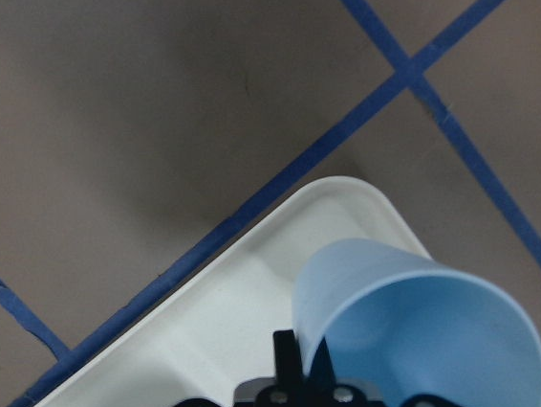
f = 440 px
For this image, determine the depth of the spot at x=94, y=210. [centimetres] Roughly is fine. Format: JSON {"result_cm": 23}
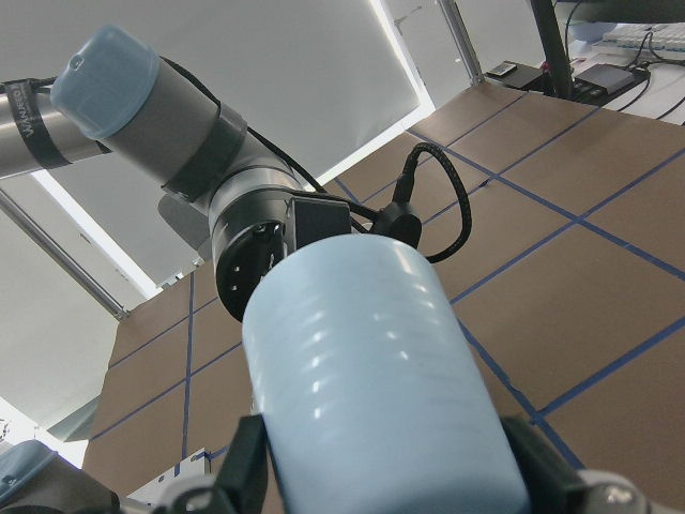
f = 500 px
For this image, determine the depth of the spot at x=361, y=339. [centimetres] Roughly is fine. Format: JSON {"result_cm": 14}
